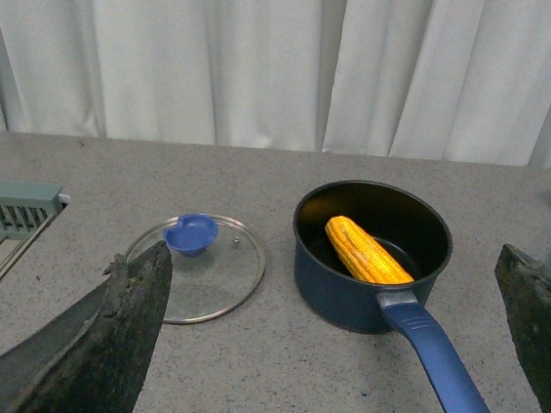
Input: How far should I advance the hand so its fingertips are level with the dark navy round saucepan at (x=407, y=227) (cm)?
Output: around 31cm
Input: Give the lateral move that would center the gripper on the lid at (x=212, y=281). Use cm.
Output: left: 11cm
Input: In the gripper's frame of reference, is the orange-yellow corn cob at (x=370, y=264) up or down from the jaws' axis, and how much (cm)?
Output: down: 21cm
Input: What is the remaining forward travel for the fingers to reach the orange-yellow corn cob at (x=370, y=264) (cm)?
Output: around 23cm
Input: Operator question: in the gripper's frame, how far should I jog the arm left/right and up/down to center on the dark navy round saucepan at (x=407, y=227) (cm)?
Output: right: 13cm / down: 21cm
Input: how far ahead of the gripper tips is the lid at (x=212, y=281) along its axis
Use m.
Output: around 0.26m
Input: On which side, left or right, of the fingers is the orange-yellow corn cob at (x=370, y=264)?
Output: right
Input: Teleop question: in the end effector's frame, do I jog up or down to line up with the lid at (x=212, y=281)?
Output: down
